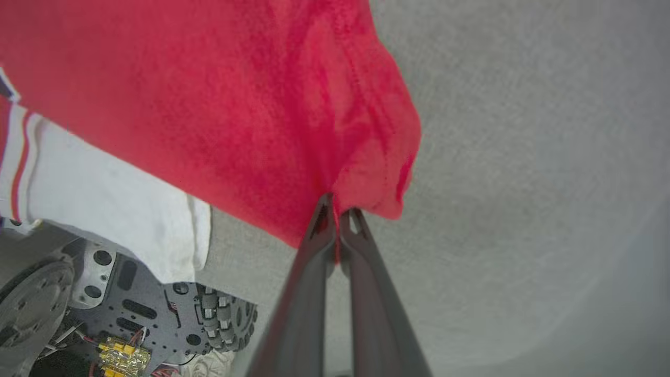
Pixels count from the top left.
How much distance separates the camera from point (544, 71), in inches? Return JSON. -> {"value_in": 5.3}
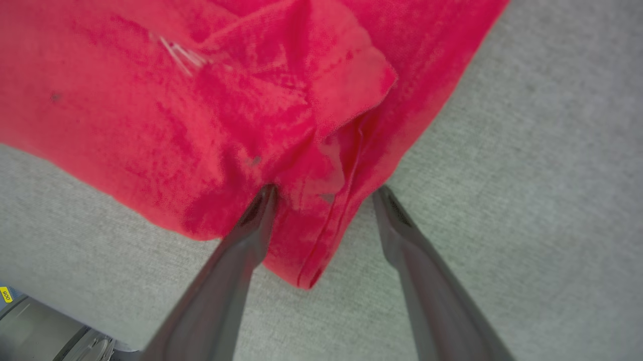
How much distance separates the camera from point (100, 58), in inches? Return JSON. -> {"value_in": 3.4}
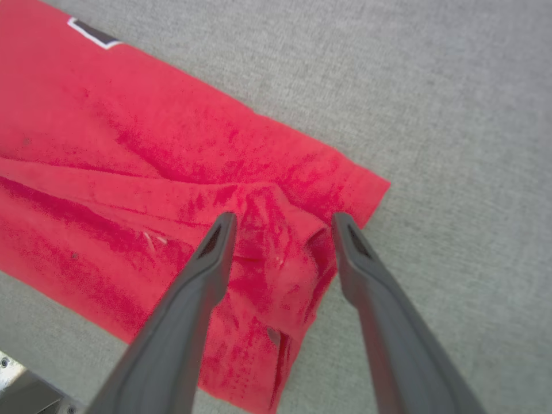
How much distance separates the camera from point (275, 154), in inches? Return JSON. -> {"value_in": 5.3}
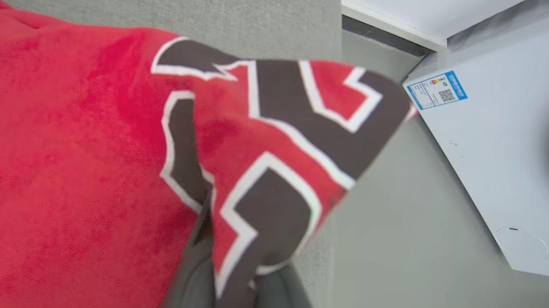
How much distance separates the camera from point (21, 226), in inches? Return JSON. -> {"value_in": 4.6}
